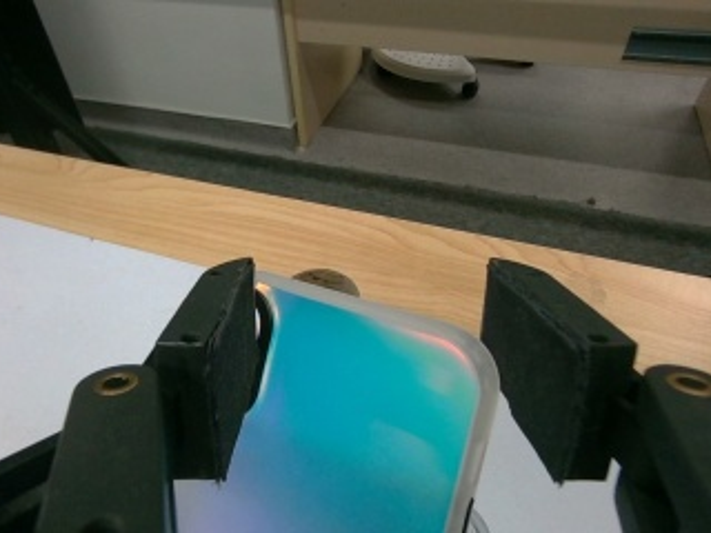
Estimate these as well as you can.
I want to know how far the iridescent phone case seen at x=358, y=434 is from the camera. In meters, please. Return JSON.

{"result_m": 0.09}

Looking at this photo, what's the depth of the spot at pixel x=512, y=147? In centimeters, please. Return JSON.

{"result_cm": 146}

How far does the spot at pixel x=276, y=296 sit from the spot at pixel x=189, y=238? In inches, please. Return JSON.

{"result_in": 9}

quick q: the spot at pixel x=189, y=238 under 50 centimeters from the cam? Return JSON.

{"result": true}

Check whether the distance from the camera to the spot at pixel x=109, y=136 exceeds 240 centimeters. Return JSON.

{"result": false}

